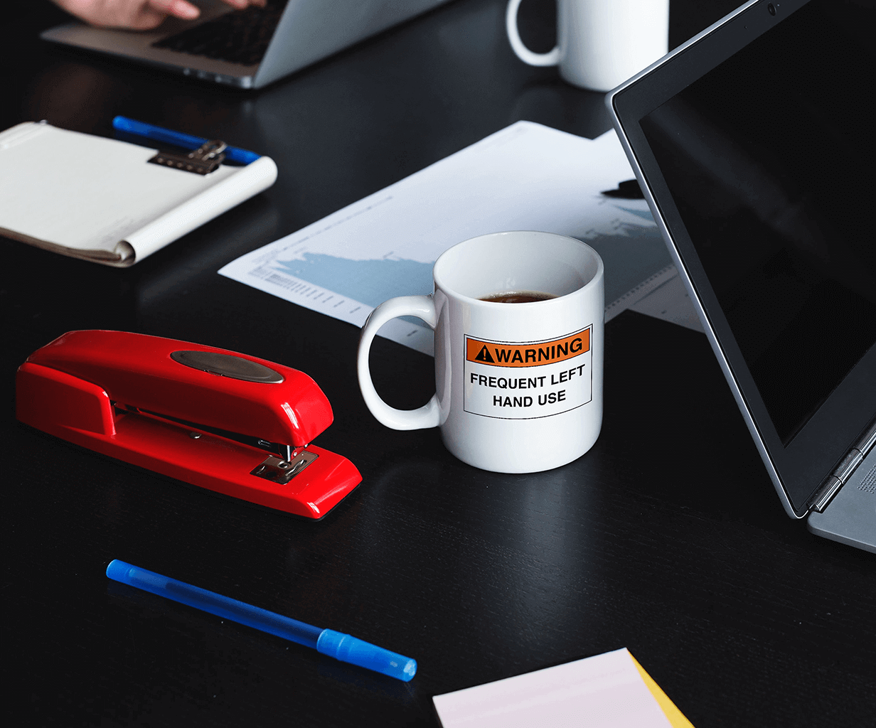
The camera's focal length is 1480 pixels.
What does the blue pen cap at <365, 655> measure across? Tell me briefly.

Something like 1.1cm.

In the actual world, the red stapler at <189, 415> is how far from the blue pen cap at <365, 655>? Tell me briefly.

It's about 15.8cm.

The notebook metal clip is how far from the camera? Tell me briefly.

The camera is 100.8cm from the notebook metal clip.

Depth of the blue pen cap at <365, 655> from the viewer? Tell me briefly.

It's about 61.2cm away.

need distance the white ceramic mug at <507, 351> to the notebook metal clip at <195, 158>
Tell me briefly.

~41.2cm

From the camera, how far is the red stapler? Tell me briefly.

70.2cm from the camera.

